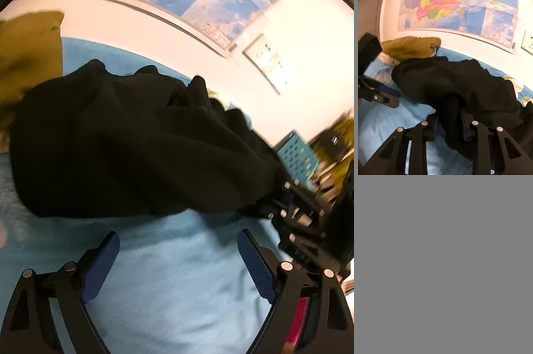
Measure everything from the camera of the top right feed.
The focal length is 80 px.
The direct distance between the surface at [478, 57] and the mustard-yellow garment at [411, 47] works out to two hundred eighty-nine millimetres.
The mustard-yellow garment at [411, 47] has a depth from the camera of two hundred eighty-one millimetres.
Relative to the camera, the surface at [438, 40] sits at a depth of three hundred seventy-eight millimetres.
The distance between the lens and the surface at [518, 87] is two hundred fifty-three millimetres.
